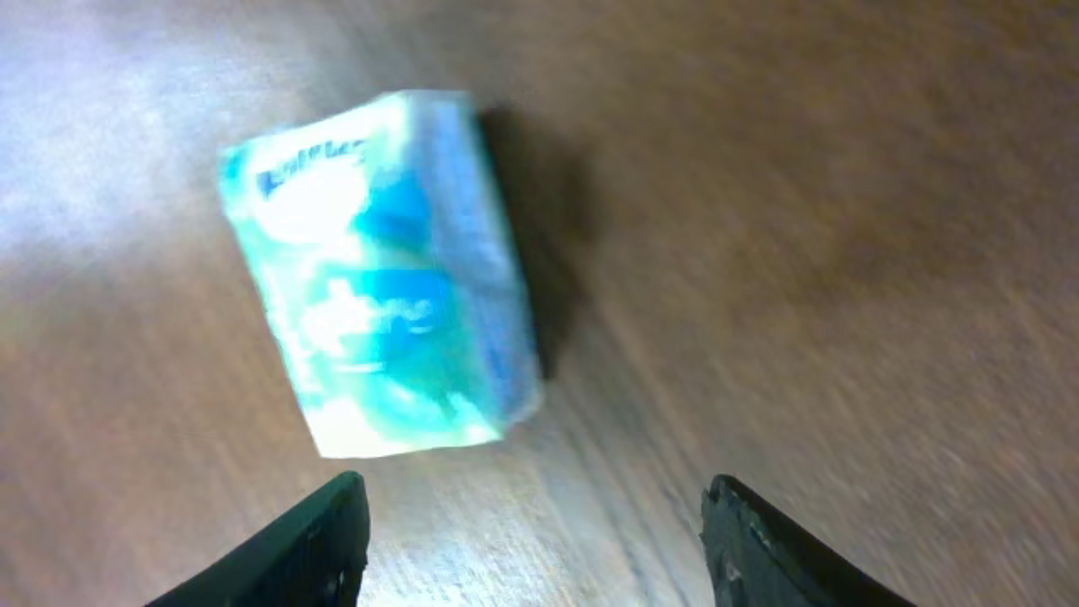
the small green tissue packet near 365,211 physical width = 5.7 centimeters
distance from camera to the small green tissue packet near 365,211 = 10.6 centimeters
